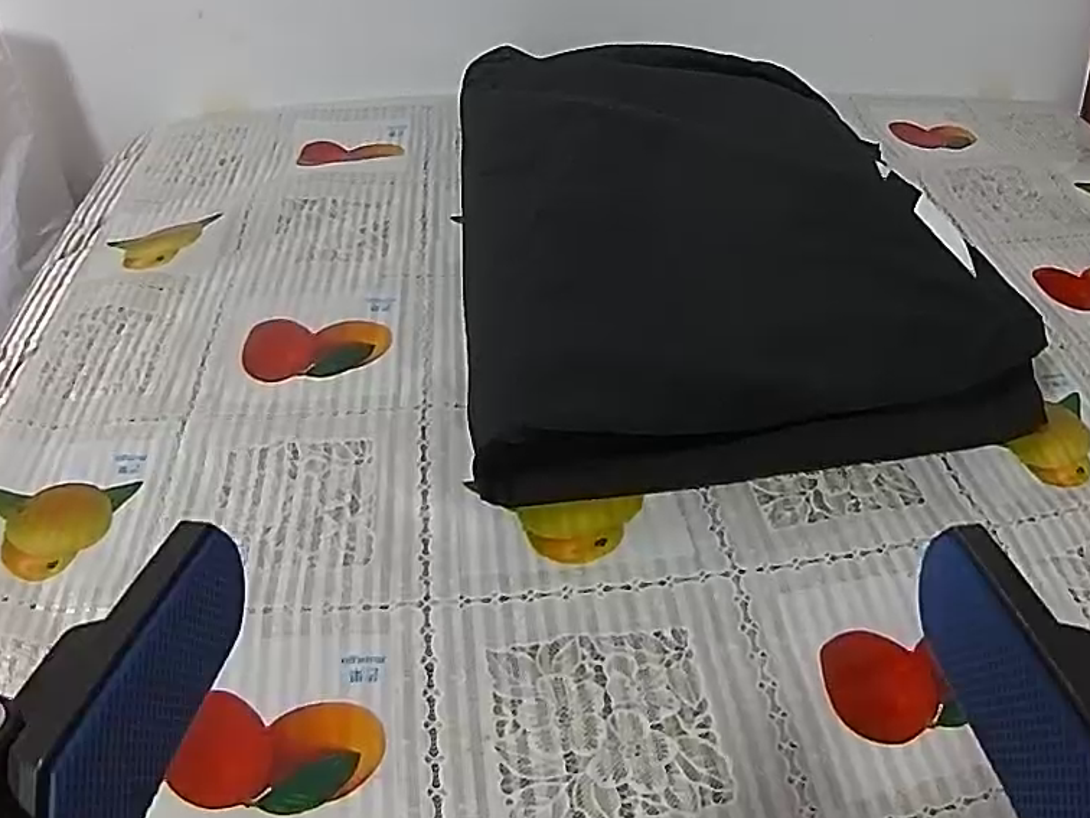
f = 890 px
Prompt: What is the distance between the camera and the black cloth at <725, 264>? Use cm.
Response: 43.0 centimetres

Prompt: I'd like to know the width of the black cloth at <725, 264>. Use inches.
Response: 10.8 inches

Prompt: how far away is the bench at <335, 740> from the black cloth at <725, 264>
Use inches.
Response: 10.9 inches

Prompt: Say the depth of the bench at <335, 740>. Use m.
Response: 0.279 metres

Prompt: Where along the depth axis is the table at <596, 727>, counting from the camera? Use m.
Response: 0.288 metres

